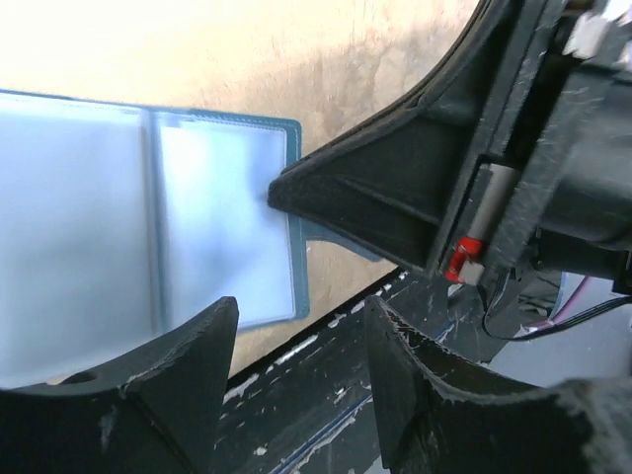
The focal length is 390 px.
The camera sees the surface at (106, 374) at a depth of 7.3 centimetres.
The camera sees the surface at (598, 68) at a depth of 9.8 centimetres.
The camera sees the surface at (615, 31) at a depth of 9.1 centimetres.
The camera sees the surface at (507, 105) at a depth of 11.5 centimetres.
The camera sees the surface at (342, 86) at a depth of 21.3 centimetres.
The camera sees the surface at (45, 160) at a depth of 13.0 centimetres.
